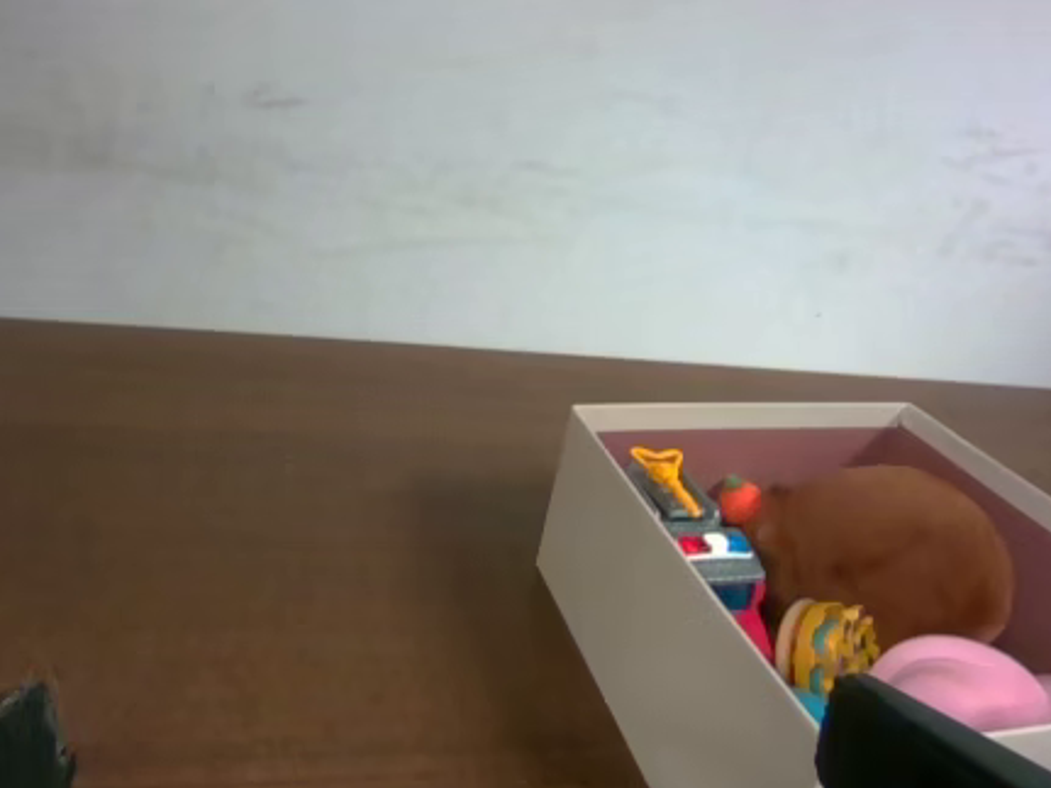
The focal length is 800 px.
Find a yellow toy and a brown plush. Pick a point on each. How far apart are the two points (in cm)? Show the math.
Yellow toy: pixel (825, 647), depth ≈ 30.9 cm
Brown plush: pixel (874, 537), depth ≈ 33.5 cm
Gap in the image plane ≈ 5.2 cm
Depth gap = 33.5 - 30.9 = 2.6 cm
Total distance = sqrt(gap in the image plane^2 + depth gap^2) = sqrt(5.2^2 + 2.6^2) = 5.8 cm
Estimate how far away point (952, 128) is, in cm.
59.3
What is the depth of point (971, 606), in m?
0.315
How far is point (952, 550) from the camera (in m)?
0.320
